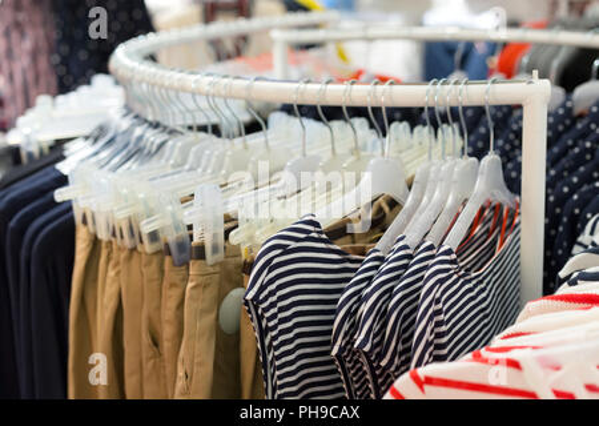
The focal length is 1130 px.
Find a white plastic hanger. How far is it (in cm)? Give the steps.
Location: (417, 189)
Edge pixels: (385, 253), (437, 80)
Span in pixels = √((437 - 385)² + (253 - 80)²) = 181 px
Real span ≈ 21.5 cm
Depth = focal length × real span / span in pixels = 1130 × 21.5 / 181 = 134.2 cm
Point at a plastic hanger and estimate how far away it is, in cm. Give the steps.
Location: (483, 187)
Edge pixels: (454, 249), (494, 79)
Span in pixels = √((494 - 454)² + (249 - 79)²) = 175 px
Real span ≈ 20.7 cm
Depth = focal length × real span / span in pixels = 1130 × 20.7 / 175 = 133.7 cm
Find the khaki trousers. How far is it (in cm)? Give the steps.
Location: (83, 316)
Edge pixels: (80, 398), (85, 226)
Span in pixels = √((85 - 80)² + (398 - 226)²) = 172 px
Real span ≈ 23.4 cm
Depth = focal length × real span / span in pixels = 1130 × 23.4 / 172 = 153.7 cm
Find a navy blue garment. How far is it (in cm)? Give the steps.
Location: (17, 256)
Edge pixels: (19, 373), (29, 204)
Span in pixels = √((29 - 19)² + (373 - 204)²) = 169 px
Real span ≈ 23.6 cm
Depth = focal length × real span / span in pixels = 1130 × 23.6 / 169 = 157.8 cm
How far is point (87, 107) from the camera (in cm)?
195.9
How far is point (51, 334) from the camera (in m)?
1.563
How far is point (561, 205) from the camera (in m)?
1.454
